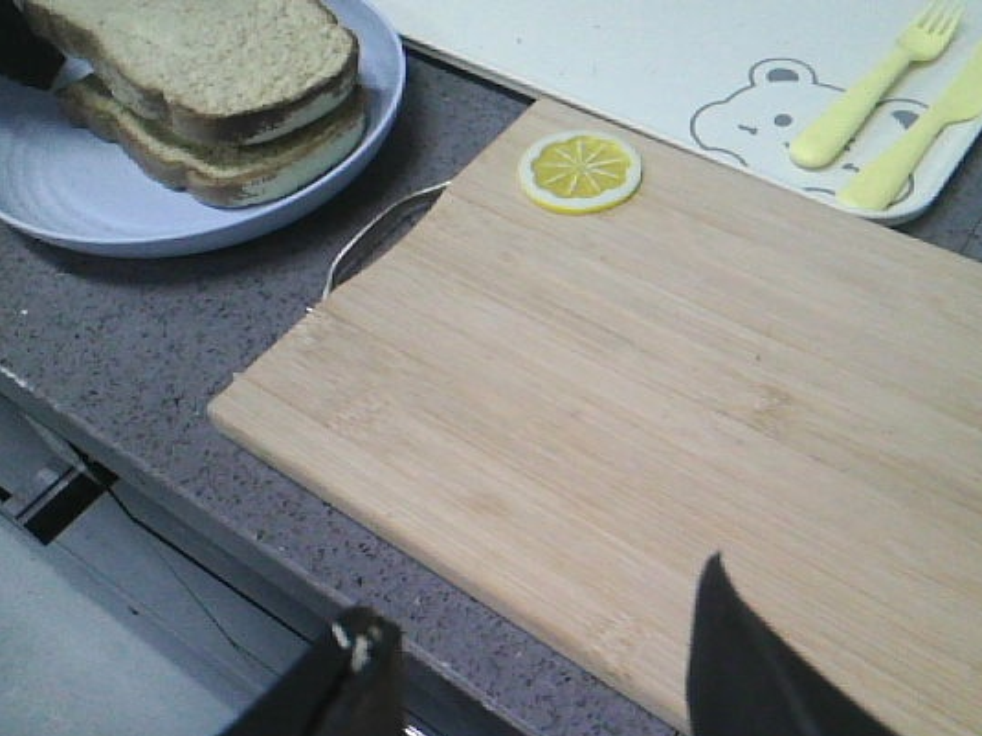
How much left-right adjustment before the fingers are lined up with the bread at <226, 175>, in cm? Around 14.4cm left.
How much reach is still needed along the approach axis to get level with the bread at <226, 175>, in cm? 34.0cm along the approach axis.
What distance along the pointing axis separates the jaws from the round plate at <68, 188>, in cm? 36.8cm or so.
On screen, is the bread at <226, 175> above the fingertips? Yes.
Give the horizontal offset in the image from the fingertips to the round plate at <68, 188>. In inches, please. Roughly 9.1in left for the round plate at <68, 188>.
